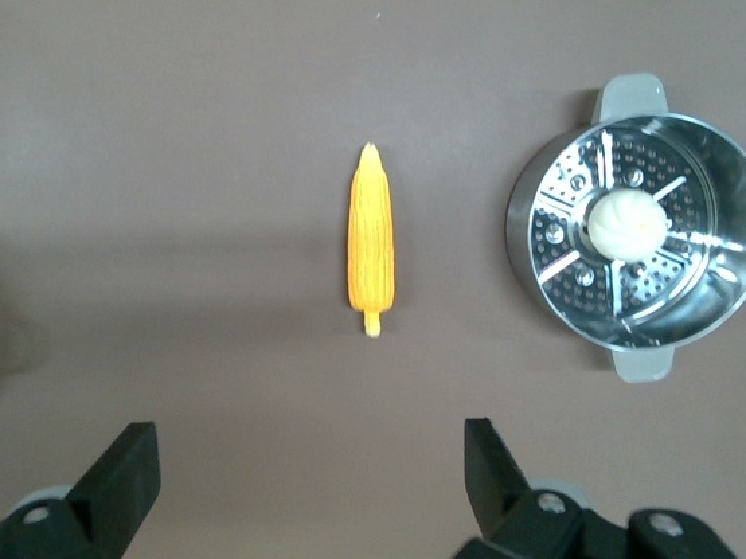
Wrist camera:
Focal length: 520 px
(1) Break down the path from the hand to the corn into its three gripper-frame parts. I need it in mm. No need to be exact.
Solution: right by 37; up by 21; forward by 382
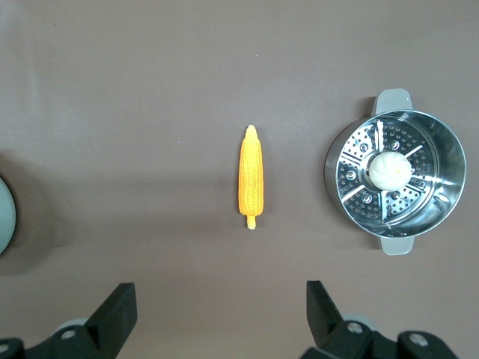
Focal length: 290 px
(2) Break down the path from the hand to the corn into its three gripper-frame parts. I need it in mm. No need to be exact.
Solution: right by 32; up by 17; forward by 397
